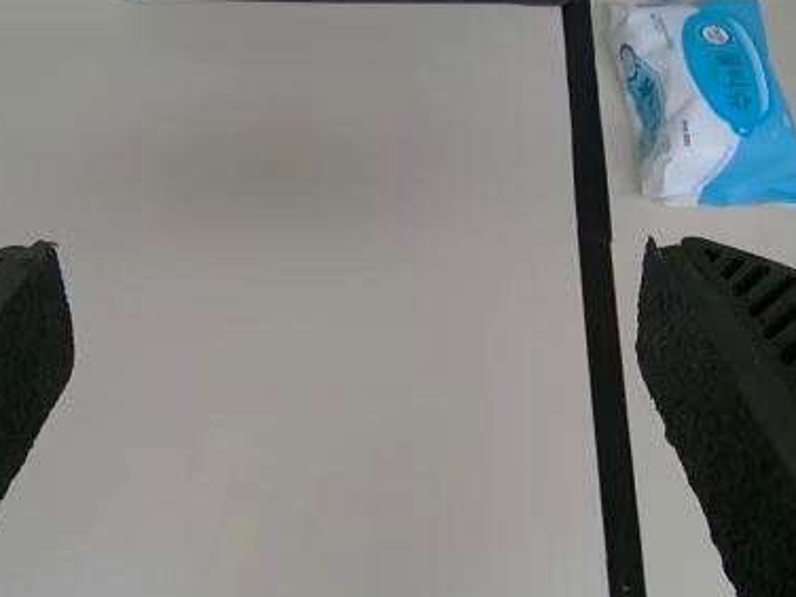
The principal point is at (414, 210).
Give the wipes pack's coordinates in the camera frame, in centimetres, with axes x forward, y right, z down. (44.0, 15.8, -5.0)
